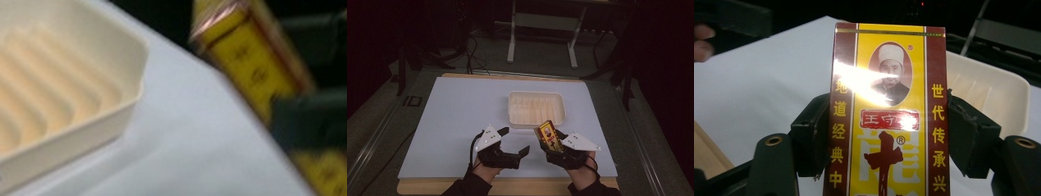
If you measured from the camera, how much farther would the spot at pixel (56,135) be than the box near (256,62) in centimetres?
13.7 cm.
Guess how far the spot at pixel (260,116) is from the lens. [centimetres]
16.5 cm.
i need the depth for the spot at pixel (144,98)
[centimetres]
46.0 cm.
Estimate the real-world distance between the spot at pixel (155,139) and the spot at pixel (144,98). [centimetres]
7.0 cm.
Which is closer to the camera if you compare the spot at pixel (28,8) and the spot at pixel (217,12)?
The spot at pixel (217,12).
How far does the camera sit from the spot at pixel (308,108) in centimetres?
14.9 cm.
For the log: distance between the box near (256,62) and the spot at pixel (28,8) in centimetres?
29.6 cm.
